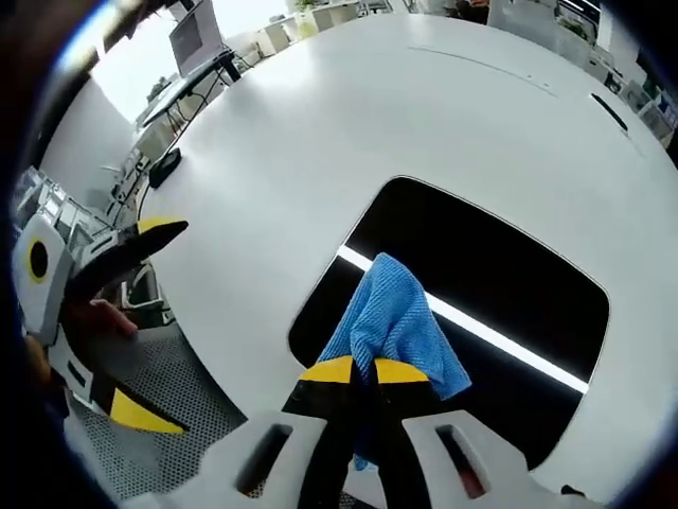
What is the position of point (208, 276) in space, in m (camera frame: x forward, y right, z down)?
(0.194, -0.146, 0.019)

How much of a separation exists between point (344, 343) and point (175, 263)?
243 mm

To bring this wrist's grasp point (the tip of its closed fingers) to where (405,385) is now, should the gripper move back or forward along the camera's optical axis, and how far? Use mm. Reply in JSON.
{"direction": "back", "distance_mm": 51}

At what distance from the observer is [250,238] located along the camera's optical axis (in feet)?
0.640

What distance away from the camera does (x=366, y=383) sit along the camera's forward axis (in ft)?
0.302

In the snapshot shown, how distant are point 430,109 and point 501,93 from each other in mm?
146

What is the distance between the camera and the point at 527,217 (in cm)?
14.1

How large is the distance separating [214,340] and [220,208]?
0.147m

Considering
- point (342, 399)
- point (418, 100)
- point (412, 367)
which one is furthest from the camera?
point (418, 100)

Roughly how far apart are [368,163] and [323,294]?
0.124m

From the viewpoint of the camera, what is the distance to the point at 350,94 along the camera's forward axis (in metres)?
0.250

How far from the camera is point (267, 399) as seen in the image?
0.462 feet

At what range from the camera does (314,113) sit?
0.247 meters

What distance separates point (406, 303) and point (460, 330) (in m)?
0.045

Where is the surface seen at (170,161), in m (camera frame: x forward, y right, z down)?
(0.313, -0.373, -0.198)

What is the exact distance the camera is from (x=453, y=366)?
0.107 metres

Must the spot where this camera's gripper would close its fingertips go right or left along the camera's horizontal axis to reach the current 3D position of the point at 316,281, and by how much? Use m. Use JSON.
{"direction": "left", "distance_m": 0.037}

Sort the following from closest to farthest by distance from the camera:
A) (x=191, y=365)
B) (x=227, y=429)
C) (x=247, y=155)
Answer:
(x=227, y=429) → (x=191, y=365) → (x=247, y=155)

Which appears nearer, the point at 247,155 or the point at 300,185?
the point at 300,185

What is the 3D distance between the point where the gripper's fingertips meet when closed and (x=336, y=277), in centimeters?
5.5

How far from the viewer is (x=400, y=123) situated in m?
0.207

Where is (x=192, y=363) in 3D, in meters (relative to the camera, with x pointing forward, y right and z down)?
(0.166, -0.162, 0.108)

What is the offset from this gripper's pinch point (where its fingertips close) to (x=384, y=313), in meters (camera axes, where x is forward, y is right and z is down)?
(-0.012, 0.006, -0.026)

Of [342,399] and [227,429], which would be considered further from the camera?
[227,429]

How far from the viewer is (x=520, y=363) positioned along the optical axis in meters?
0.105

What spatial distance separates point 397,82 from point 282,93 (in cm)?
19.9

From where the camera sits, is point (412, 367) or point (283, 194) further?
point (283, 194)
